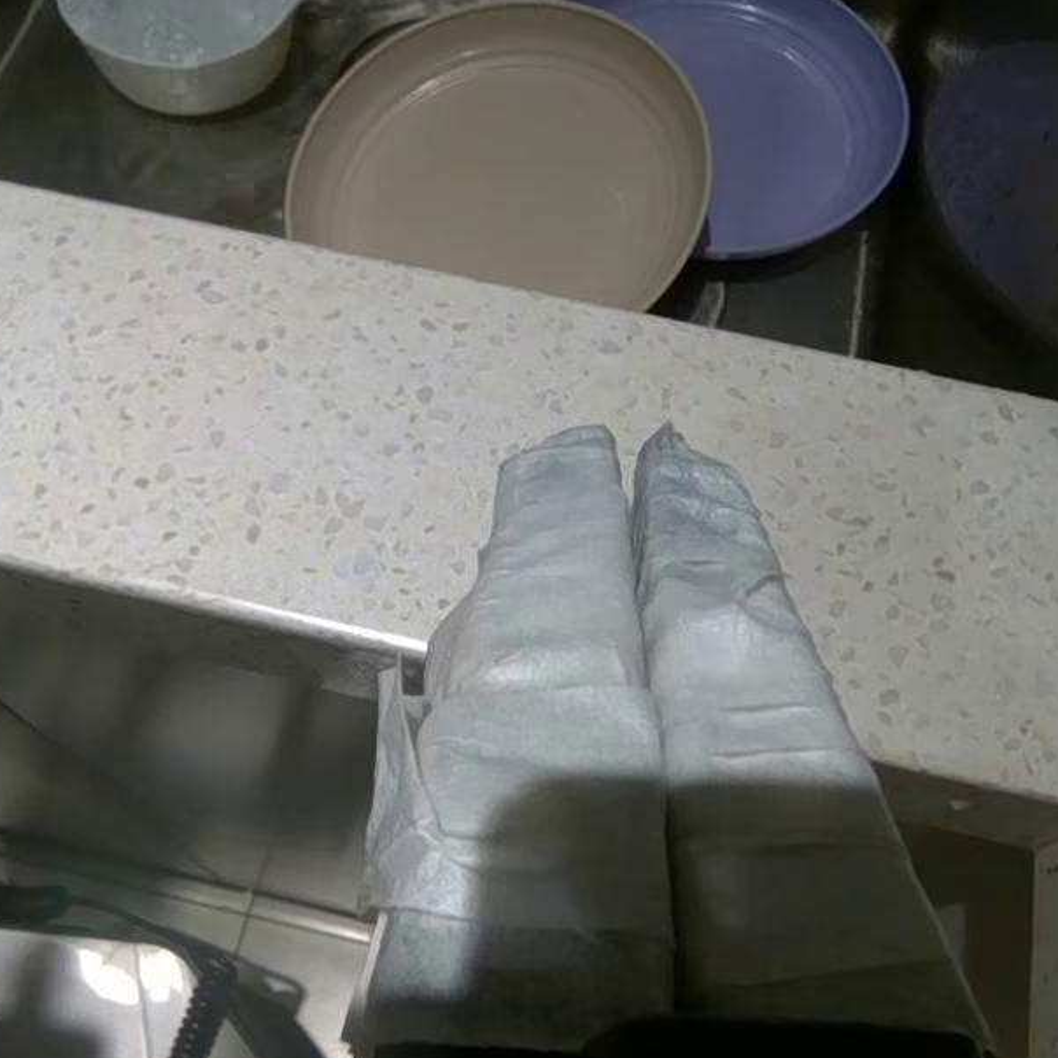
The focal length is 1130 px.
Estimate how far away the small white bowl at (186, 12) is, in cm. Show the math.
Real size ≈ 11.1 cm
Opposite edges: (58, 12), (295, 12)
Size in pixels = 295 - 58 = 237 px
Distance = focal length · real size / size in pixels = 1130 · 11.1 / 237 = 52.9 cm
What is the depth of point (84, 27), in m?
0.532
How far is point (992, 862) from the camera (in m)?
0.264
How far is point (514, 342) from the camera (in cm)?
26.3
